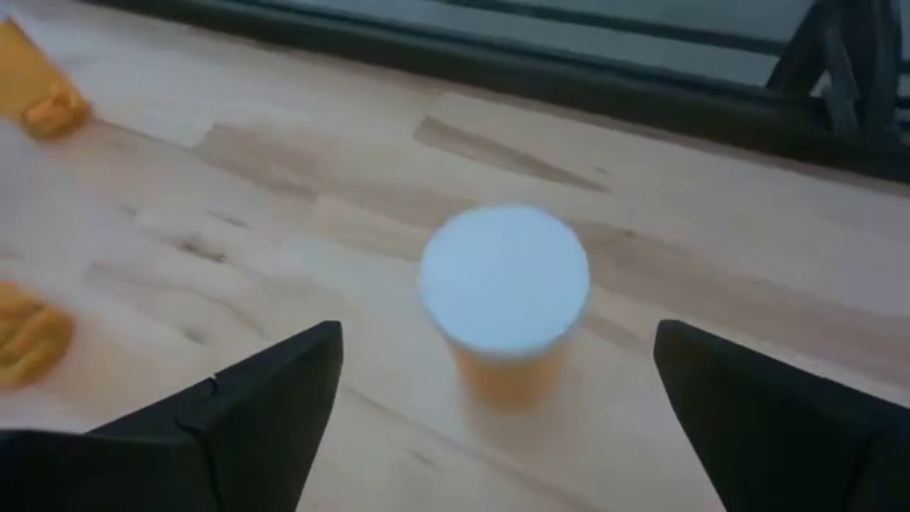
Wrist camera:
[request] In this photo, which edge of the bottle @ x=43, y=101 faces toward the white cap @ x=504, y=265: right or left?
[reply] Right.
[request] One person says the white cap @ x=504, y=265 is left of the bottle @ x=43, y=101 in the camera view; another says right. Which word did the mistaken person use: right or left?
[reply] Left.
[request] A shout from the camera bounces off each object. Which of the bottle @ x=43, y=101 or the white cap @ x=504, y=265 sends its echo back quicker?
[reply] The white cap.
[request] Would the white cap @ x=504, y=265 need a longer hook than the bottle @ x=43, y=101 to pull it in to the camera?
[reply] No.
